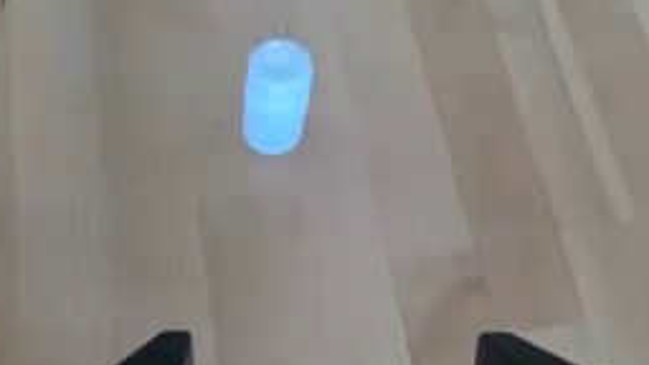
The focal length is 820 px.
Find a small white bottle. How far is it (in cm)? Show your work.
Position in the image: (280, 79)
Endpoints: (244, 96), (310, 96)
Size in pixels = 310 - 244 = 66 px
Physical size ≈ 3.3 cm
Distance = focal length * physical size / size in pixels = 820 * 3.3 / 66 = 41.0 cm
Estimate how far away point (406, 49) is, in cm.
48.1
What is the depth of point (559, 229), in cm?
43.4
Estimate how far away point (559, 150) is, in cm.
45.5
